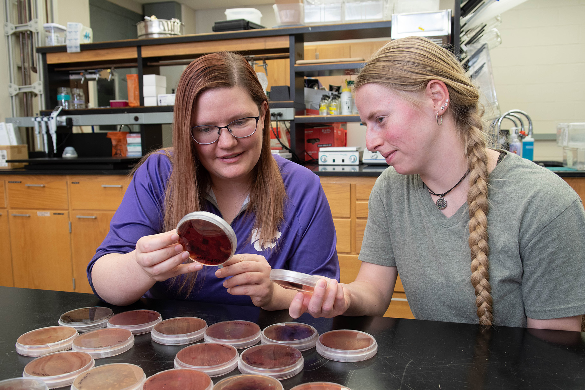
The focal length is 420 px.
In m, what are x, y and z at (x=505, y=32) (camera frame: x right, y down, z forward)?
(2.60, -1.98, 5.11)

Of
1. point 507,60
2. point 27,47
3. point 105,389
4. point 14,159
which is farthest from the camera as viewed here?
point 507,60

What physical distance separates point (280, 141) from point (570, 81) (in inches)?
157

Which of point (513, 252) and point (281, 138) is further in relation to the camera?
point (281, 138)

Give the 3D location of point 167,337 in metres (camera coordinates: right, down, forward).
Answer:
(-0.23, 0.27, 0.78)

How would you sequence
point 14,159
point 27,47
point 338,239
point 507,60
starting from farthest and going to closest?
point 507,60
point 27,47
point 14,159
point 338,239

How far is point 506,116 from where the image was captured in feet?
9.48

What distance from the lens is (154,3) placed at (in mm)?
6082

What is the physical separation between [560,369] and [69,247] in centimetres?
317

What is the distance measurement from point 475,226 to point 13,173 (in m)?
3.24

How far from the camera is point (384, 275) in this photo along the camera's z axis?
117cm

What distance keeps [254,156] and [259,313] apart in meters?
0.44

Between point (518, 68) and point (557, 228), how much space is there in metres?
5.02

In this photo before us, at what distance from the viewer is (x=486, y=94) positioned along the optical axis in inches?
110

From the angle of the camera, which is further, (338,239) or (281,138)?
(281,138)

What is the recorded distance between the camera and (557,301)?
928 millimetres

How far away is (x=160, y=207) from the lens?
1.19m

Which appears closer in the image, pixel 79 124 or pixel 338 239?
pixel 338 239

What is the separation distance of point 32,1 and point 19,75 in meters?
0.70

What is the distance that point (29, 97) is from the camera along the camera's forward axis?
402 cm

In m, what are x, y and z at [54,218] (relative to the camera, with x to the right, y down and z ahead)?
(-1.75, 0.17, 3.07)

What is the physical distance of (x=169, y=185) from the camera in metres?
1.17

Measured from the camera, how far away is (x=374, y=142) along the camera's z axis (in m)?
1.03
